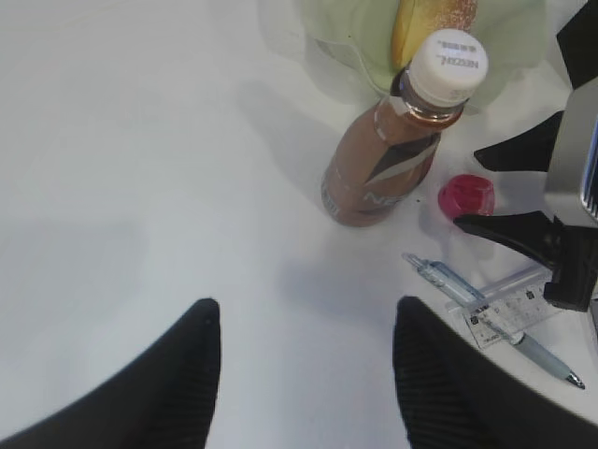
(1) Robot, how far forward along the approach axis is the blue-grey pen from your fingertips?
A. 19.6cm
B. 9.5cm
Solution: A.
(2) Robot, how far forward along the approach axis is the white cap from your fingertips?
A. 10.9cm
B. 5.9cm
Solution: A.
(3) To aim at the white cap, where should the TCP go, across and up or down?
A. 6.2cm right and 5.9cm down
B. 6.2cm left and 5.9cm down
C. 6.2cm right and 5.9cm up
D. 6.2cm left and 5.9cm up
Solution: C.
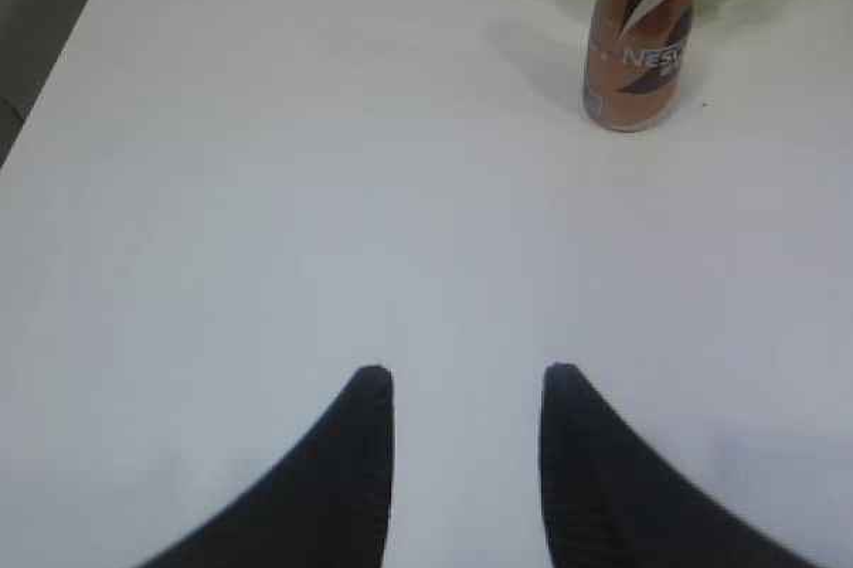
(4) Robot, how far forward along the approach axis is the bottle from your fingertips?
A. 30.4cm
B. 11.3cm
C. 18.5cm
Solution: A.
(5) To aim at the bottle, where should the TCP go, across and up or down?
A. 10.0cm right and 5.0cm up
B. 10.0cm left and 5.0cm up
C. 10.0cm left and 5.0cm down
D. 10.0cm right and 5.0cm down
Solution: A.
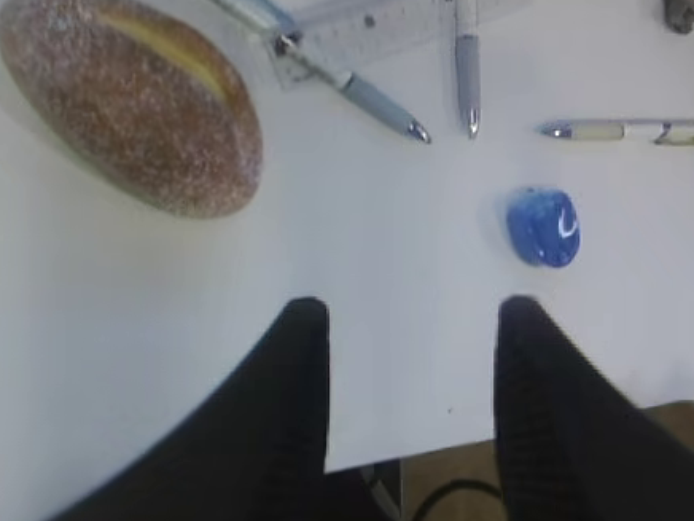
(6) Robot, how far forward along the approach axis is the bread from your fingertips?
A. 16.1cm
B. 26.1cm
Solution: A.
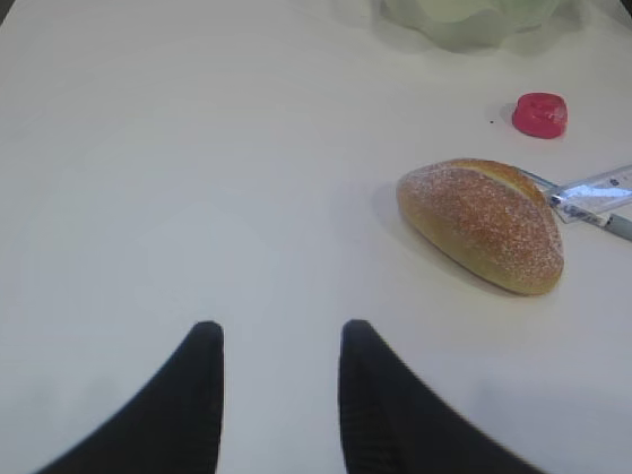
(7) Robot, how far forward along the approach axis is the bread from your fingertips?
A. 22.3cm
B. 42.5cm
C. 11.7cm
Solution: A.
